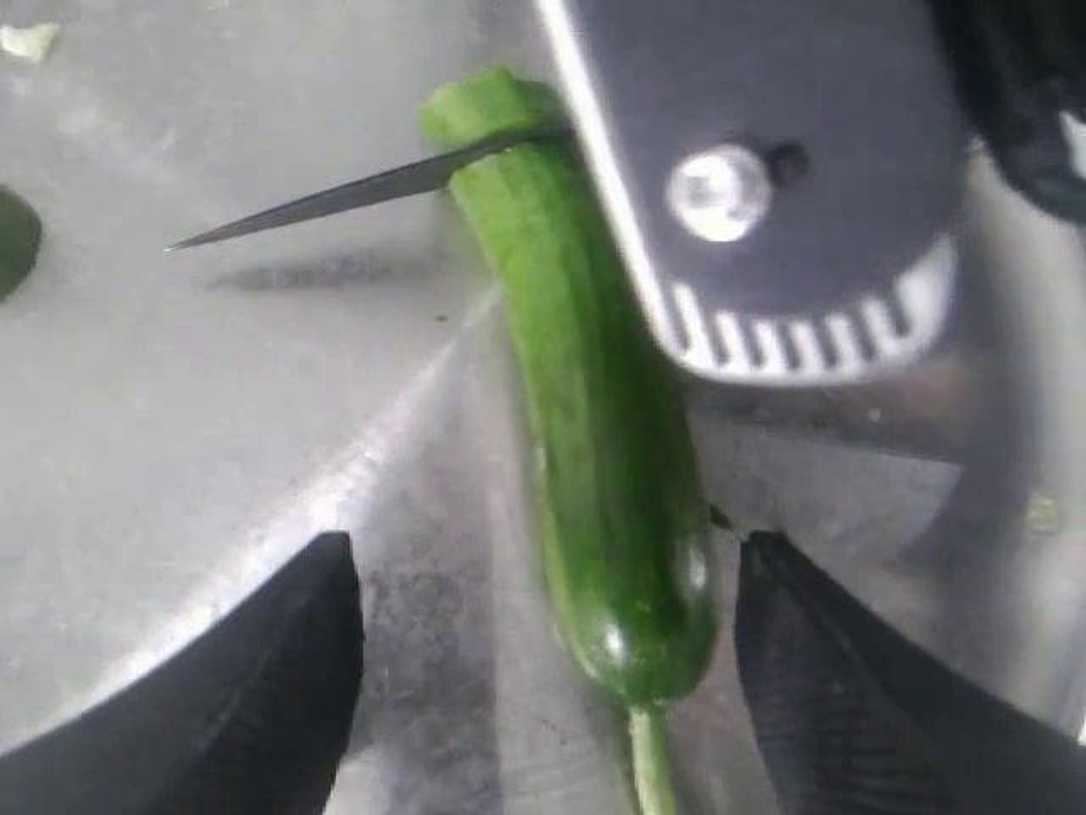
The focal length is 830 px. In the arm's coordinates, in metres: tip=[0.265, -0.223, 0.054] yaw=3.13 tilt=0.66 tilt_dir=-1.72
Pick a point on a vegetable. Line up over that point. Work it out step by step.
Vegetable: at (594, 442)
Going straight down, the gripper lands at: (534, 597)
Gap right in the picture ≈ 0.006 m
Gap up in the picture ≈ 0.021 m
Picture right, in the arm's axes = (cos(yaw), sin(yaw)) = (cos(3.13), sin(3.13)) = (-1.000, 0.012)
Picture up, in the arm's axes = (-sin(yaw), cos(yaw)) = (-0.012, -1.000)
Move = gap right · picture right + gap up · picture up = 0.006 · (-1.000, 0.012) + 0.021 · (-0.012, -1.000) = (-0.006, -0.021) m
Goal = tip + move = (0.265, -0.223) + (-0.006, -0.021) = (0.259, -0.244) m
Distance to move = √((-0.006)² + (-0.021)²) = 0.022 m
Lined up already (within 0.02 m)? 0.022 ≥ 0.02, so no
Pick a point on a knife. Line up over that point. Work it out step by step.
Knife: at (365, 191)
Going straight down, the gripper lands at: (534, 597)
Gap right in the picture ≈ -0.034 m
Gap up in the picture ≈ 0.077 m
Picture right, in the arm's axes = (cos(yaw), sin(yaw)) = (cos(3.13), sin(3.13)) = (-1.000, 0.012)
Picture up, in the arm's axes = (-sin(yaw), cos(yaw)) = (-0.012, -1.000)
Move = gap right · picture right + gap up · picture up = -0.034 · (-1.000, 0.012) + 0.077 · (-0.012, -1.000) = (0.033, -0.077) m
Goal = tip + move = (0.265, -0.223) + (0.033, -0.077) = (0.298, -0.300) m
Distance to move = √(0.033² + (-0.077)²) = 0.084 m
Lined up already (within 0.02 m)? 0.084 ≥ 0.02, so no
